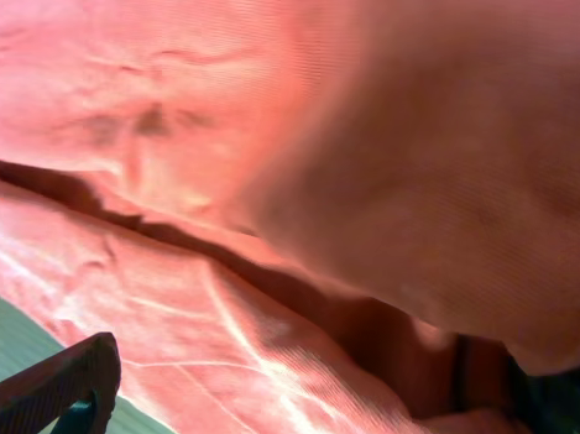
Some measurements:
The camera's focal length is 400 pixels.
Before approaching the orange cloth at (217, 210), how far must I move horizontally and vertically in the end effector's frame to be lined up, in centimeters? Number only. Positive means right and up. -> [-2.9, 2.6]
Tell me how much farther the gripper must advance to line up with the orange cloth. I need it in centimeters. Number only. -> 3.5
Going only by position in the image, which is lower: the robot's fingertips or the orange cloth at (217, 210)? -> the robot's fingertips
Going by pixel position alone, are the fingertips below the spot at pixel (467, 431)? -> no
